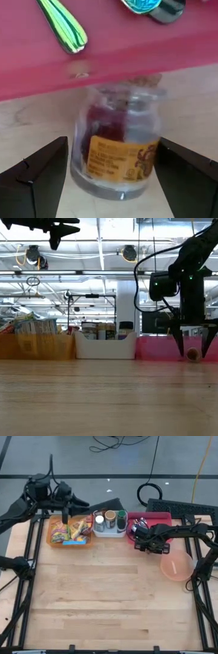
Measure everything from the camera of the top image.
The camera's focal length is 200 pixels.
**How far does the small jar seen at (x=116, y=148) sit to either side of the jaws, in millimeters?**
Close to 1mm to the right.

